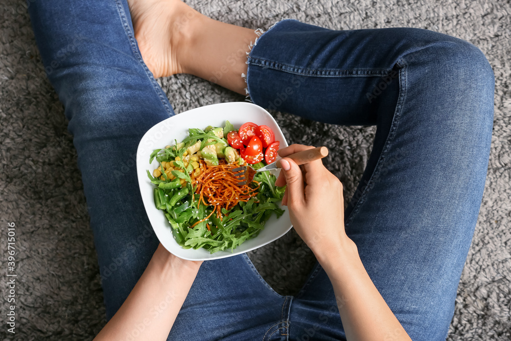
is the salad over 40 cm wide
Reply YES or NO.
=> NO
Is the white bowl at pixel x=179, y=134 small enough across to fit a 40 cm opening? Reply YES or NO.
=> YES
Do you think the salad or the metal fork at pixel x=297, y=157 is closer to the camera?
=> It looks like the metal fork is nearer.
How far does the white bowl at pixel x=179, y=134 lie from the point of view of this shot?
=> Roughly 69.6 cm from the viewpoint.
